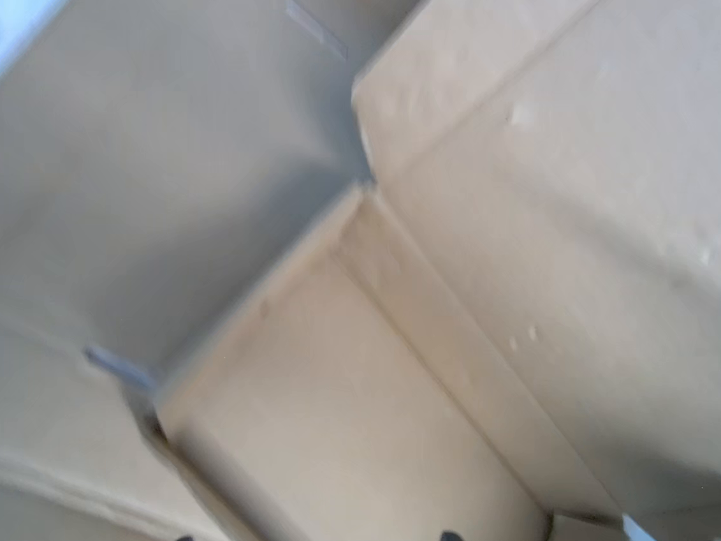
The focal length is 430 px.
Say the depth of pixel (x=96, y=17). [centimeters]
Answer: About 25.1 cm
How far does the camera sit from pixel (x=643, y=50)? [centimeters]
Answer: About 17.1 cm
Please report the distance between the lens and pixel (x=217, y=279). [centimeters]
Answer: About 24.3 cm
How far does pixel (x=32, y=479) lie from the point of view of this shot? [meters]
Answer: About 0.171 m
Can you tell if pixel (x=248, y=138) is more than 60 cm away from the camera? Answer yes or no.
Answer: No
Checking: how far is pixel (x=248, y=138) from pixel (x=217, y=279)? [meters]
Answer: About 0.094 m
